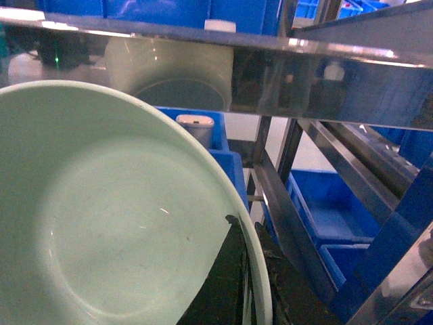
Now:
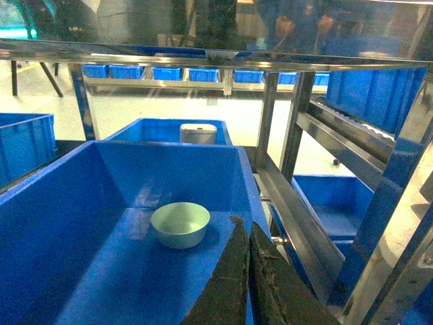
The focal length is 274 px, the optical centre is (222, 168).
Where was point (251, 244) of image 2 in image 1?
on the gripper
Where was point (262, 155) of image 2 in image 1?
[260, 150]
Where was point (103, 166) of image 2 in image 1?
hidden
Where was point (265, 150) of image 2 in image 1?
[263, 146]
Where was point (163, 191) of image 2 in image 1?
hidden
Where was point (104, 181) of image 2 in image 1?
hidden
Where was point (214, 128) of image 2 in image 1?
[211, 122]
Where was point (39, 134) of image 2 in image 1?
hidden
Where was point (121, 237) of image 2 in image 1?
hidden
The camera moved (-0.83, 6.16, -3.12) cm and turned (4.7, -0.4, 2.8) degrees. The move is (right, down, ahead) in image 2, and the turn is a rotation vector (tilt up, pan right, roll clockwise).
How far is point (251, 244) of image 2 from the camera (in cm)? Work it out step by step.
Same point in image 1: it moves with the camera, so can't triangulate
Estimated depth ≈ 8.6 cm
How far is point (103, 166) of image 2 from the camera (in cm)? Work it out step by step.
Same point in image 1: hidden, so can't triangulate
Estimated depth ≈ 63.2 cm
